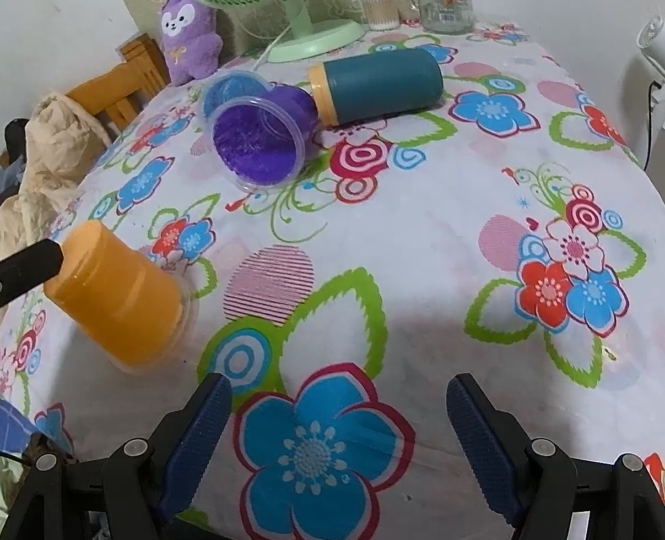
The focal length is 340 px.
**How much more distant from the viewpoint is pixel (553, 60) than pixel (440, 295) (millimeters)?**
140

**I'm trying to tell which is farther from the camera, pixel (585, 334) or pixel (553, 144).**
pixel (553, 144)

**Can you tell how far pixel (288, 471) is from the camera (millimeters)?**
135

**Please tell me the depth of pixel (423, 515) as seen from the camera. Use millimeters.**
109

